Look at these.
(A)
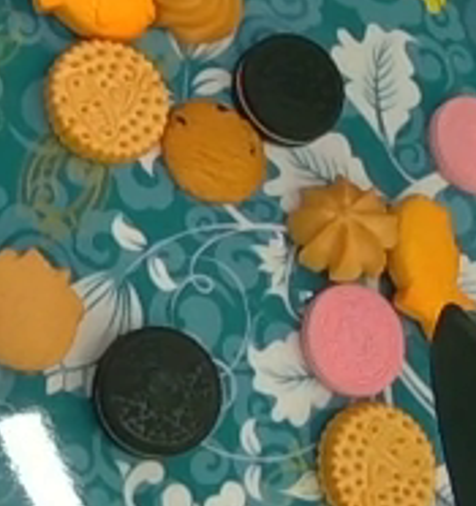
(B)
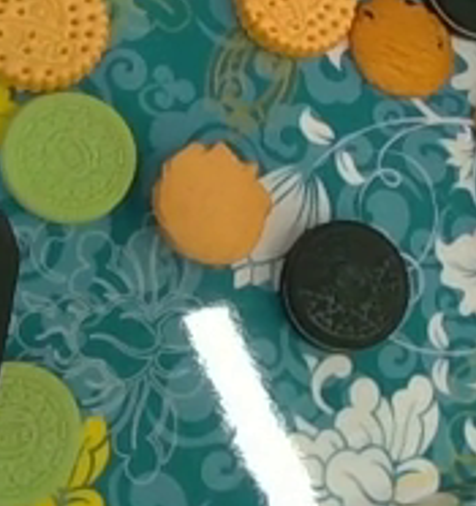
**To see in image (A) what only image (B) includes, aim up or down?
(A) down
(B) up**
A

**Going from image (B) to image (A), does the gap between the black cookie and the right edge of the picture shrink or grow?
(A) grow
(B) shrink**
A

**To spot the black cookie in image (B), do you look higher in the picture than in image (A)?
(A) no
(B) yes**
B

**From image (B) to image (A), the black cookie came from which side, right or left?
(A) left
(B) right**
B

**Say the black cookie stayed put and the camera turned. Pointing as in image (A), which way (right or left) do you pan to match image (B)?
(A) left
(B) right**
A

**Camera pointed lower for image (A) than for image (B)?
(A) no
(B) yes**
A

